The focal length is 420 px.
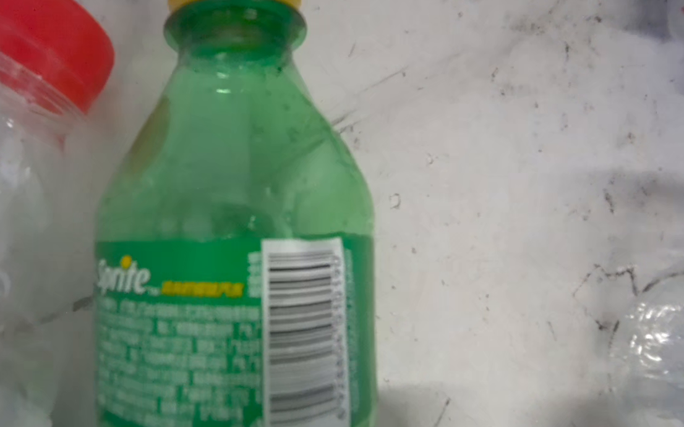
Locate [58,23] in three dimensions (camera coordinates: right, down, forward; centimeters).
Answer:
(-6.0, -3.8, 7.8)

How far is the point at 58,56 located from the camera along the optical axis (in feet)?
0.26

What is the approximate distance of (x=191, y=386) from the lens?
0.194ft

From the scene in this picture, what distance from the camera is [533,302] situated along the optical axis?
0.16m

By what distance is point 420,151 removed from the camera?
14.6 centimetres

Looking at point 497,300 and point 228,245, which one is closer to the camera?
point 228,245

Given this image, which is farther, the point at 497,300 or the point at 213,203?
the point at 497,300

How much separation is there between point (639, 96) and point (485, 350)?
3.95 inches

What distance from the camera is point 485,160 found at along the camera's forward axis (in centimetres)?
15.5

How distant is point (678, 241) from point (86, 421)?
0.21m

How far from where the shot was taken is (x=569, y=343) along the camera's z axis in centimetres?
16.5

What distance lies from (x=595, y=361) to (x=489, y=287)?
47 millimetres

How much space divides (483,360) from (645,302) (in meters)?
0.06

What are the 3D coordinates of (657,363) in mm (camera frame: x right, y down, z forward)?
(103, 48, 173)

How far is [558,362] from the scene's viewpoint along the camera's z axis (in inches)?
6.40

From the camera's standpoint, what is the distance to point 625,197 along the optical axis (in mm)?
174

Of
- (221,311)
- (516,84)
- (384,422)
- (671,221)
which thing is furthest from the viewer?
(671,221)

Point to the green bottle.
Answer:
(236, 241)
